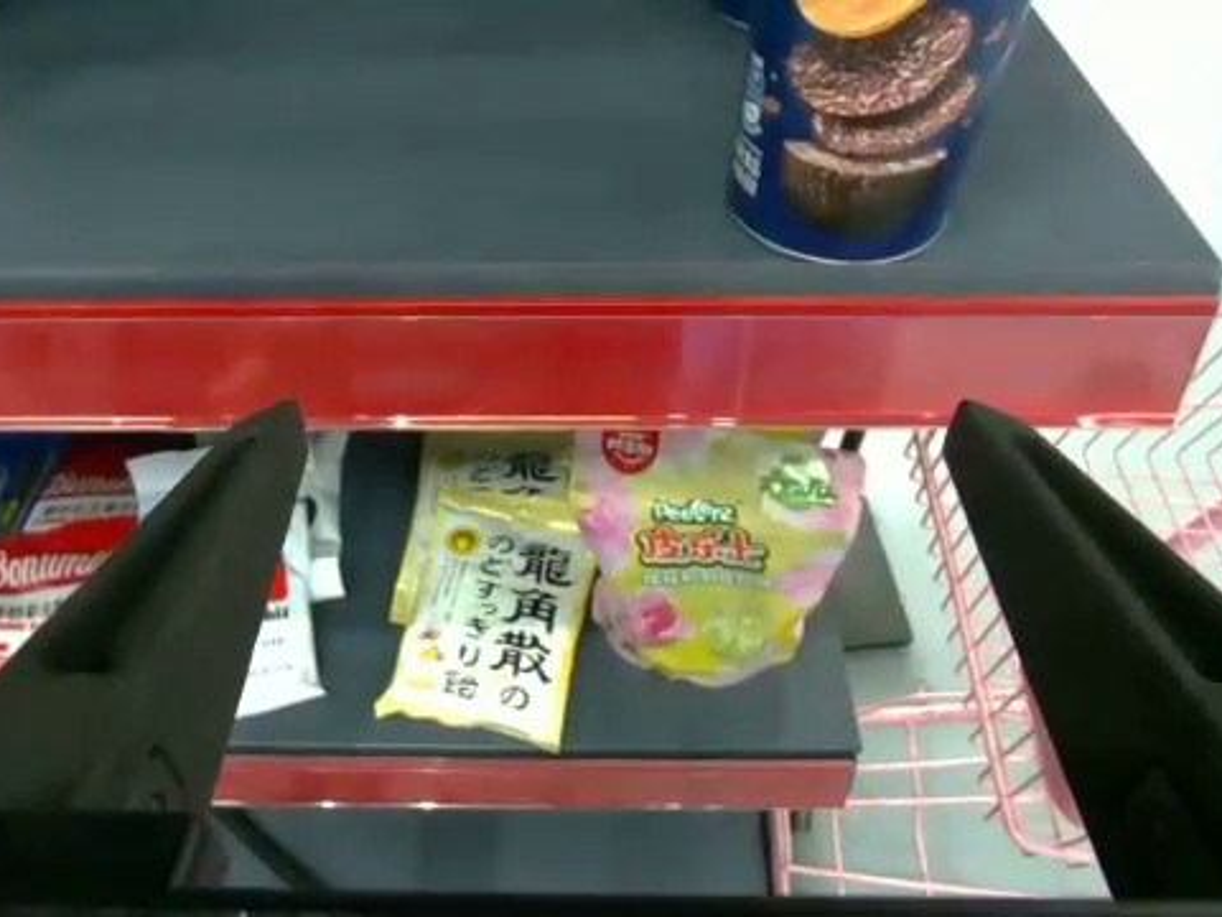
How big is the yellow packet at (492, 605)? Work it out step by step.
Real size ≈ 18.0 cm
Edges: (467, 727), (515, 498)
Apparent size = √((515 − 467)² + (727 − 498)²) = 234 px
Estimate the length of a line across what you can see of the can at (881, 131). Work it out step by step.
Real size ≈ 6.0 cm
Edges: (739, 131), (976, 131)
Apparent size = 976 − 739 = 237 px
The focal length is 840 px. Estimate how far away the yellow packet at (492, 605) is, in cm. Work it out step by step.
Distance from the camera = focal length × real size / apparent size = 840 × 18.0 / 234 = 64.6 cm
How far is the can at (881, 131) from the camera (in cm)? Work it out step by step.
Distance from the camera = focal length × real size / apparent size = 840 × 6.0 / 237 = 21.3 cm
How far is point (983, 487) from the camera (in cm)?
11.6
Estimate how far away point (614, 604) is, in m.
0.572
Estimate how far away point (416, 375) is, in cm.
25.3
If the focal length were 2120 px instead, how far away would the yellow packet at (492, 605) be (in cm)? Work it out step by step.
Distance from the camera = focal length × real size / apparent size = 2120 × 18.0 / 234 = 163.1 cm
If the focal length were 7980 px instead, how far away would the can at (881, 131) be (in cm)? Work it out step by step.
Distance from the camera = focal length × real size / apparent size = 7980 × 6.0 / 237 = 202.0 cm
